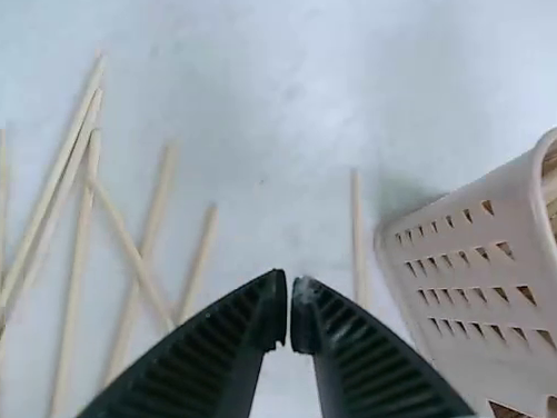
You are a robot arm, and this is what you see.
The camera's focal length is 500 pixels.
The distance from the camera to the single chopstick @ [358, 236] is 29.4 cm.
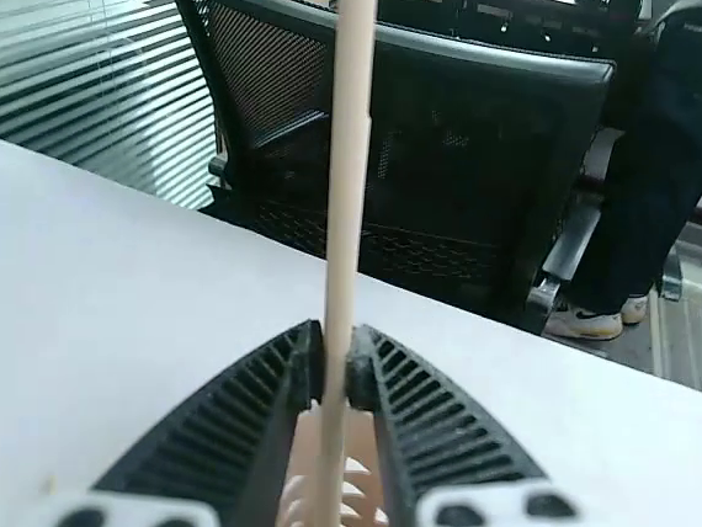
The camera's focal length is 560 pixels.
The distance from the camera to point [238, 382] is 10.8 cm.
